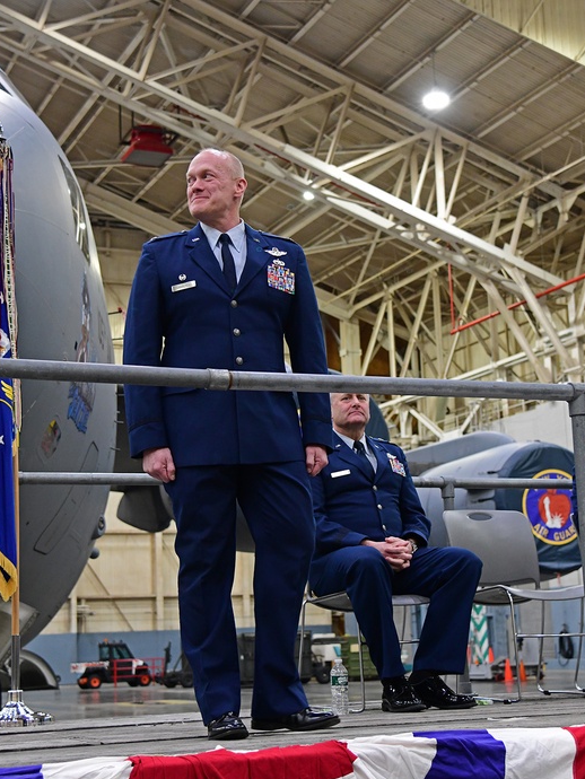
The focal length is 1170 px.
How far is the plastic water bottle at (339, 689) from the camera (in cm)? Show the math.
Edge pixels: (339, 656), (340, 716)
Real size ≈ 22.1 cm
Apparent size = √((340 - 339)² + (716 - 656)²) = 60 px
Distance from the camera = focal length · real size / apparent size = 1170 · 22.1 / 60 = 430.9 cm
